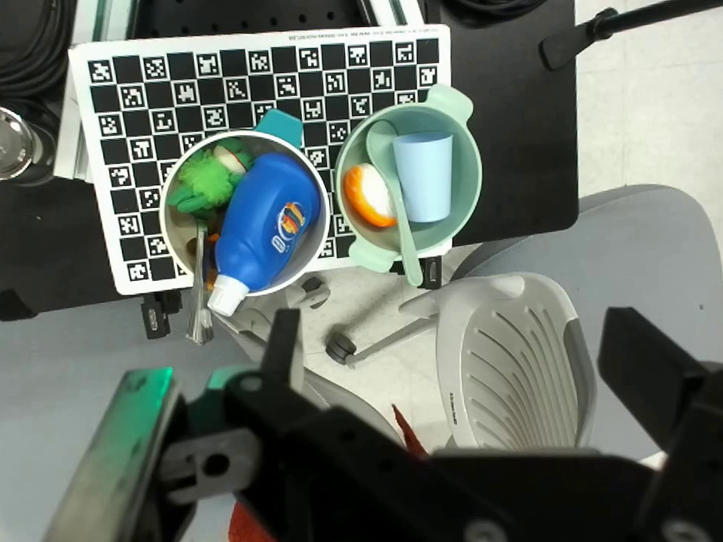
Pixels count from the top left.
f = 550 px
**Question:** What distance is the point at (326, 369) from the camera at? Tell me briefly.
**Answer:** Estimated at 55.8 inches.

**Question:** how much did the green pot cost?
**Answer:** Can't tell the price from a photo.

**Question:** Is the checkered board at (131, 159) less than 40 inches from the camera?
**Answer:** Yes

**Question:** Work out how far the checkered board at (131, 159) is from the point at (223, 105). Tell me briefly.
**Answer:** Roughly 3.8 inches in a straight line.

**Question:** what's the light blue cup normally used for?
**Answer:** holding drinks

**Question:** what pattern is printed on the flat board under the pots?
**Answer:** black and white checkerboard with square code markers

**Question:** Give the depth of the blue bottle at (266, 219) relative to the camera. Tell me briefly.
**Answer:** 18.1 inches.

